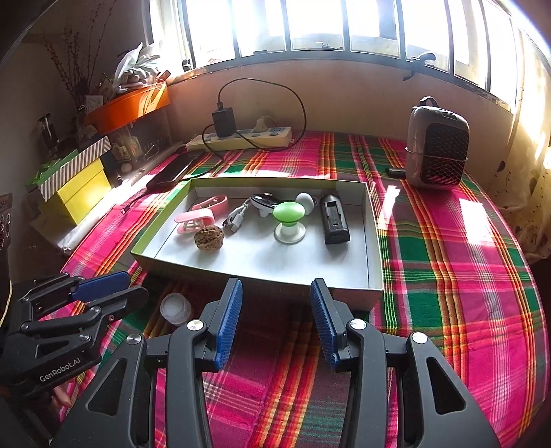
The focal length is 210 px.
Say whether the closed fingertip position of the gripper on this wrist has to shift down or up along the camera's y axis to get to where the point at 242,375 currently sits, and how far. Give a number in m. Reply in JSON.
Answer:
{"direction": "down", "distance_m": 0.073}

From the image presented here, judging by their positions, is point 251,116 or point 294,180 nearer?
point 294,180

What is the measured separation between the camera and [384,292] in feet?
0.55

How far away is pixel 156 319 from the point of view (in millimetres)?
170

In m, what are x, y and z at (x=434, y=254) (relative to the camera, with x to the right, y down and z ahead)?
(0.181, 0.027, 0.188)

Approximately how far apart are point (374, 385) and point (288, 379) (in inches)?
4.13

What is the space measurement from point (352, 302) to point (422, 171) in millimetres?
236

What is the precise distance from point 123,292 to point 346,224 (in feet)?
0.68

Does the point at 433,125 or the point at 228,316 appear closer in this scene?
the point at 228,316

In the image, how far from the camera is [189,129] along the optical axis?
575 millimetres

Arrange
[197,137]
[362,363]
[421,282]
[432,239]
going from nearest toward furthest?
[362,363] → [421,282] → [432,239] → [197,137]

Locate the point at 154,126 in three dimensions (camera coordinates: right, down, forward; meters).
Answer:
(-0.350, -0.307, 0.497)

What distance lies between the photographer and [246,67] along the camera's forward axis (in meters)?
0.42

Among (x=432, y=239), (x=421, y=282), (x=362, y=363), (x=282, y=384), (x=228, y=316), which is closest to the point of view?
(x=362, y=363)

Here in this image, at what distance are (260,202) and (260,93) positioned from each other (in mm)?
393

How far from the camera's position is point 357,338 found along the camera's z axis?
0.07 metres

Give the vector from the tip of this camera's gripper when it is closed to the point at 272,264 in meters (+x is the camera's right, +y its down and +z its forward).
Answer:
(-0.002, -0.004, 0.078)

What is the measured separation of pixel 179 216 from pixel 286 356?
19.4 centimetres

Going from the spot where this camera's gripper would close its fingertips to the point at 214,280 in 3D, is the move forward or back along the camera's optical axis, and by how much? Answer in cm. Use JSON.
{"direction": "forward", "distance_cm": 4.3}

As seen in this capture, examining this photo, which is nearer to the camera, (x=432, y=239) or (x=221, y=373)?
(x=221, y=373)

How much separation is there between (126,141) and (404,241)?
649mm

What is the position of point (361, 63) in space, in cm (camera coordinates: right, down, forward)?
(20.2, -38.5, 34.4)

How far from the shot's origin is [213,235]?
212mm

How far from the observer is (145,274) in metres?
0.21

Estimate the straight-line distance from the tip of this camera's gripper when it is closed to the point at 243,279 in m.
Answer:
0.04

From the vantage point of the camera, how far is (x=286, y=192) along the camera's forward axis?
268 mm

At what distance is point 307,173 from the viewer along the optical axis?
335 mm
